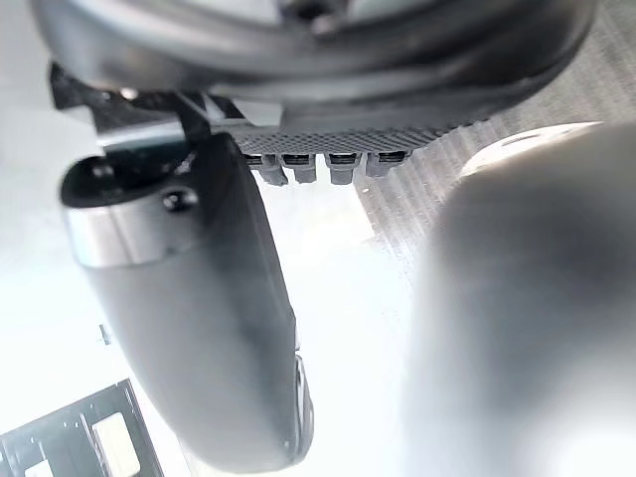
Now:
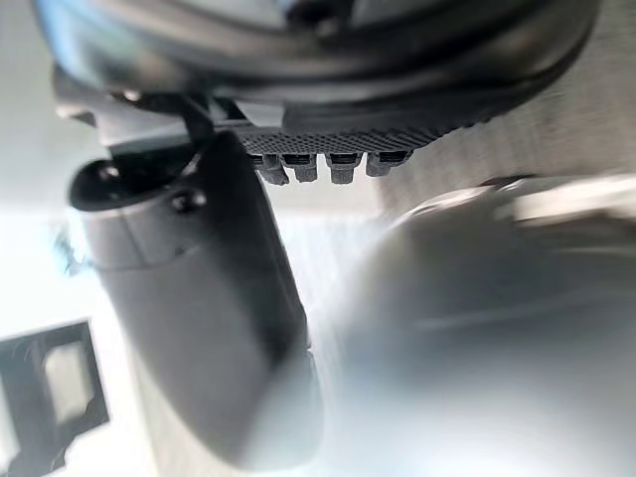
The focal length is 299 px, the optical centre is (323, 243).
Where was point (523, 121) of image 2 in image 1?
[497, 122]
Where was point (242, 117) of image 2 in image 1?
on the gripper
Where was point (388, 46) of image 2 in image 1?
on the gripper
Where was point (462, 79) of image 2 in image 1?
on the gripper
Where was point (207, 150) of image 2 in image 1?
on the gripper
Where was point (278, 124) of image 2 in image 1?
on the gripper
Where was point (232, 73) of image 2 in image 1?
on the gripper
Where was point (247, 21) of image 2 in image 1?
on the gripper
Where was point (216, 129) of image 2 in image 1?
on the gripper
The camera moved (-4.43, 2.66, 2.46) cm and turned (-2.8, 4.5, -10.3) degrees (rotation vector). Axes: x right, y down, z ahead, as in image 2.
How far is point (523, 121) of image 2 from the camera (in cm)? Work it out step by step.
In image 1: (497, 122)
Lens distortion: small
With the camera's turn undone = (497, 122) rotated by (2.8, -4.5, 10.3) degrees = (489, 141)
Shift in x = 489 - 523 = -34 px
Pixels from centre = 489 - 323 = 166 px
Depth = (focal length · move right - pixels from centre · move ahead) / shift = (299 · (-4.43) - 166 · 2.46) / (-34) = (-1324.57 - 408.36) / (-34) = -1732.93 / (-34) = 51.0 cm
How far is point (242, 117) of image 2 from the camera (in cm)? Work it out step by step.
In image 1: it moves with the camera, so can't triangulate
Estimated depth ≈ 5.4 cm
